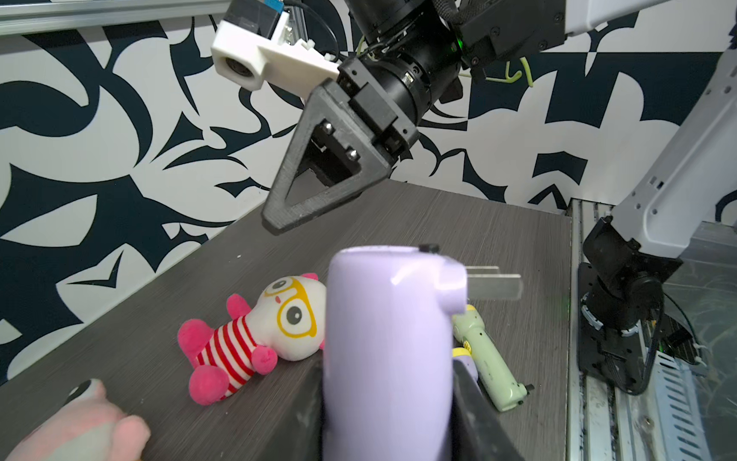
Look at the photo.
Q: So how far away from us is the surface at (533, 20) in this picture? (Unit: millimetres)
A: ~185 mm.
Q: Which one is less deep in the scene, the surface at (640, 361) or the surface at (102, 264)?
A: The surface at (640, 361).
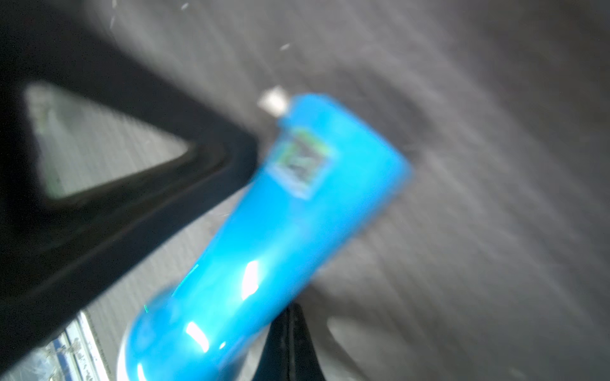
Q: So how far away from us is the white plug at (272, 100) in this picture? (Unit: millimetres)
A: ~93 mm.
Q: Which one is less deep in the scene, the surface at (494, 210) or the surface at (348, 342)?
A: The surface at (494, 210).
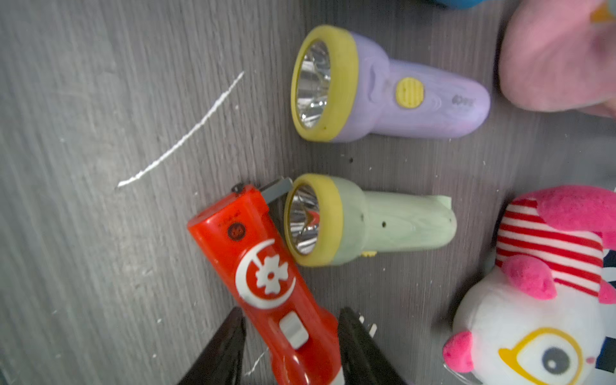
Q: So how far away from us is the green flashlight at (366, 219) in this picture? (Unit: millimetres)
A: ~102 mm.
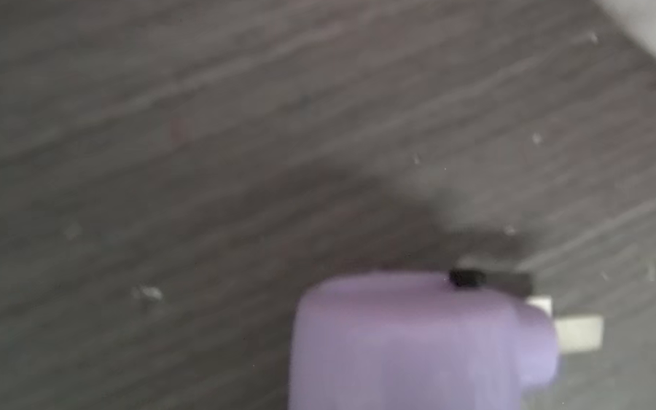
Q: So how far away from us is the pale prong at (579, 338) in this picture? (Unit: millimetres)
A: ~97 mm.
